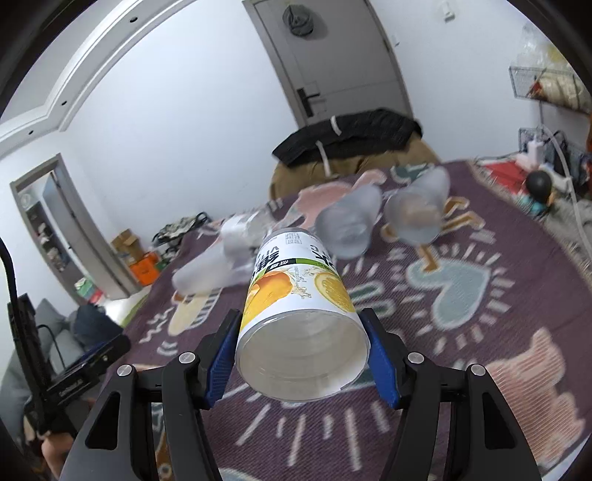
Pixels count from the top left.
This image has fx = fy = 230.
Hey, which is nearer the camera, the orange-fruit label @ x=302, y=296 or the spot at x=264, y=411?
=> the orange-fruit label @ x=302, y=296
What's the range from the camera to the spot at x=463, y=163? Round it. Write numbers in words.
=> sixteen inches
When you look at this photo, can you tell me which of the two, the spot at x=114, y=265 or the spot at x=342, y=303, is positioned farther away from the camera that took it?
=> the spot at x=114, y=265
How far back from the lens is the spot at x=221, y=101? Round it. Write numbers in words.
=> fifty-four inches
